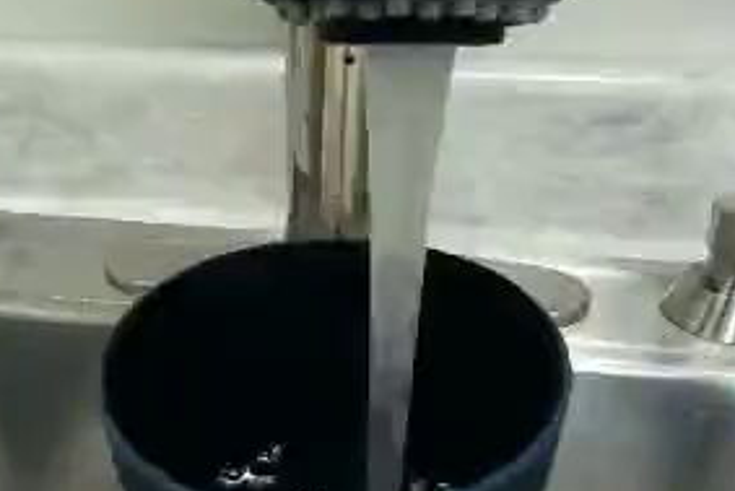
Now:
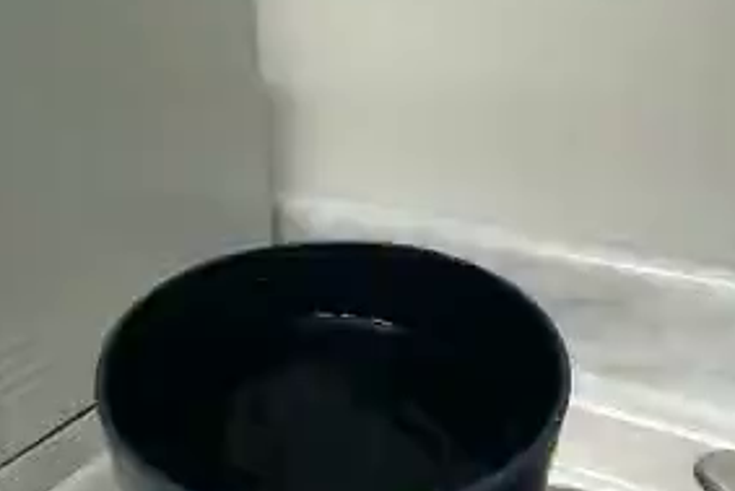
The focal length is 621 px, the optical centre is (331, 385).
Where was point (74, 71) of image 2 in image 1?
out of view
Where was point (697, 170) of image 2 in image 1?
out of view
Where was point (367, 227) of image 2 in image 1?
out of view
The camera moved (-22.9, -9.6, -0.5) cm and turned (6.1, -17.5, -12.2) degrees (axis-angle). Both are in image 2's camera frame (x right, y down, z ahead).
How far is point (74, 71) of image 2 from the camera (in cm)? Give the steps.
In image 1: out of view, so can't triangulate
Estimated depth ≈ 32.7 cm
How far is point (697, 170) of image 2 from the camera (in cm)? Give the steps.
In image 1: out of view, so can't triangulate
Estimated depth ≈ 40.2 cm
